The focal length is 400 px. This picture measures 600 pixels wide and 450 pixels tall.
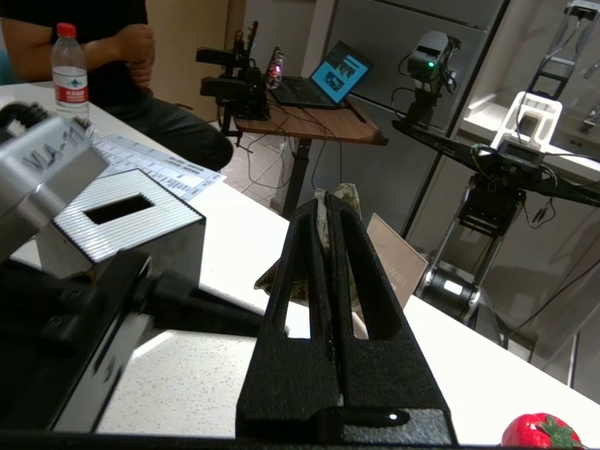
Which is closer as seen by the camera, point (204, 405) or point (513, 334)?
point (204, 405)

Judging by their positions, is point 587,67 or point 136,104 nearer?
point 136,104

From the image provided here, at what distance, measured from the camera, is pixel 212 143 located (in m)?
1.55

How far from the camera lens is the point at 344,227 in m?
0.12

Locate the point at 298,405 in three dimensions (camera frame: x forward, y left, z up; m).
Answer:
(0.068, 0.000, -0.031)

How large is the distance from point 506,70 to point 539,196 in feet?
2.45

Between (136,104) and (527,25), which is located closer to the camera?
(136,104)

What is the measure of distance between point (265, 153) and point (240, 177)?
35.8cm

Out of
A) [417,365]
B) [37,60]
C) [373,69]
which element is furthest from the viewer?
[373,69]

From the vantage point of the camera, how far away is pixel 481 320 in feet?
5.08

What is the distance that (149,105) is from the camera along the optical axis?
140.8 centimetres

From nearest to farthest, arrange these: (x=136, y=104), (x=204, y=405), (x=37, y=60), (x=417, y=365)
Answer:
1. (x=417, y=365)
2. (x=204, y=405)
3. (x=37, y=60)
4. (x=136, y=104)

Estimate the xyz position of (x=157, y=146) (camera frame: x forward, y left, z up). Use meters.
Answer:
(0.912, 0.326, 0.179)

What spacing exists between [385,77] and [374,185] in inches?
17.38

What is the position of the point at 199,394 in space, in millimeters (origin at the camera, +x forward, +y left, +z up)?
(443, 112, -188)

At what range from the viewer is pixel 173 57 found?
2715 millimetres

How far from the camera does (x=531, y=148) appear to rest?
1.17 m

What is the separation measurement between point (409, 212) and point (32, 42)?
55.52 inches

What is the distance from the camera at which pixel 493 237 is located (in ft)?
4.04

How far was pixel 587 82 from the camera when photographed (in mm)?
1649

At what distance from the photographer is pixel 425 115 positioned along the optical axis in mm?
1318

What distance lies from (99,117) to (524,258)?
1.50 metres

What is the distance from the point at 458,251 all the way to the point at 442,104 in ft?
2.02
